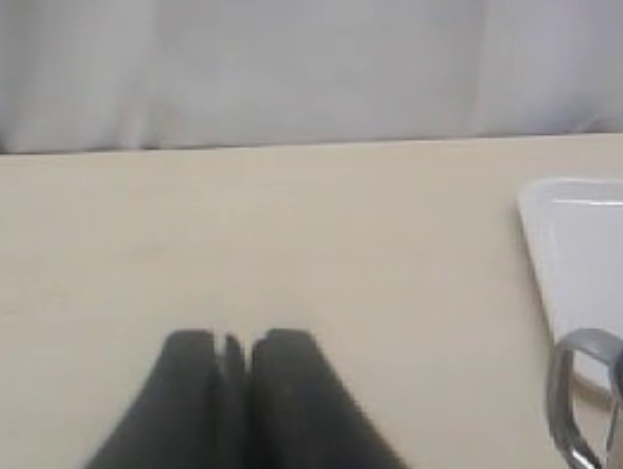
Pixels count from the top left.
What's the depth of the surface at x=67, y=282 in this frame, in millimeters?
562 mm
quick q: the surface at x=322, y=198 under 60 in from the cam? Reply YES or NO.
YES
